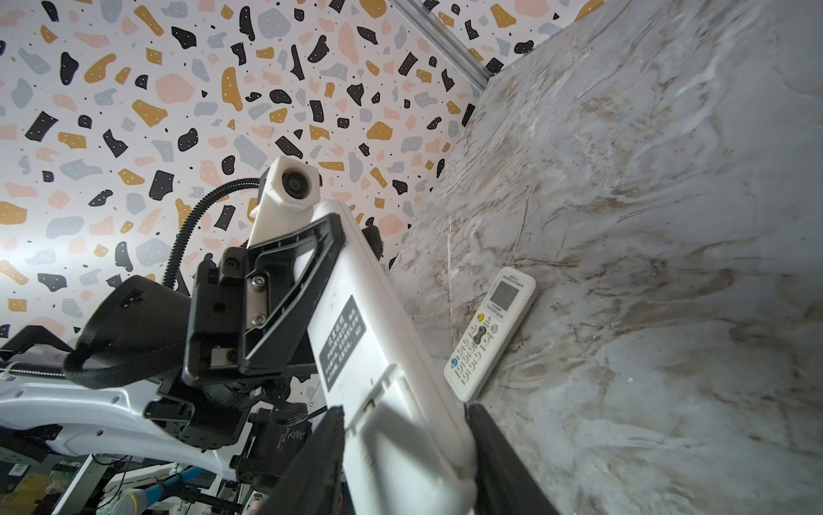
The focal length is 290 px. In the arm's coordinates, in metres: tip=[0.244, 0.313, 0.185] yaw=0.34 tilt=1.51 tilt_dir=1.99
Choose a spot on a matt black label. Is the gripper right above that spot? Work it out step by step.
Matt black label: pixel (349, 328)
Spot straight below the gripper: (401, 420)
Gap right in the image: about -0.004 m
Gap up in the image: about 0.028 m
Image right, in the arm's axes = (cos(yaw), sin(yaw)) = (cos(0.34), sin(0.34)) = (0.943, 0.333)
Image up, in the arm's axes = (-sin(yaw), cos(yaw)) = (-0.333, 0.943)
Move = gap right * image right + gap up * image up = -0.004 * (0.943, 0.333) + 0.028 * (-0.333, 0.943) = (-0.013, 0.025) m
Goal = tip + move = (0.244, 0.313) + (-0.013, 0.025) = (0.231, 0.338) m
Distance to move = sqrt((-0.013)^2 + 0.025^2) = 0.028 m
Lined up (within 0.02 m)? 0.028 >= 0.02, so no
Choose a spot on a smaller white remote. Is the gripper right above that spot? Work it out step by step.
Smaller white remote: pixel (510, 297)
Spot straight below the gripper: (401, 420)
Gap right in the image: about -0.008 m, after correcting for the viewing angle (in raw pixels, the point is right of the landing spot)
Gap up in the image: about 0.164 m
Image right, in the arm's axes = (cos(yaw), sin(yaw)) = (cos(0.34), sin(0.34)) = (0.943, 0.333)
Image up, in the arm's axes = (-sin(yaw), cos(yaw)) = (-0.333, 0.943)
Move = gap right * image right + gap up * image up = -0.008 * (0.943, 0.333) + 0.164 * (-0.333, 0.943) = (-0.062, 0.152) m
Goal = tip + move = (0.244, 0.313) + (-0.062, 0.152) = (0.182, 0.465) m
Distance to move = sqrt((-0.062)^2 + 0.152^2) = 0.164 m
Lined up (within 0.02 m)? 0.164 >= 0.02, so no
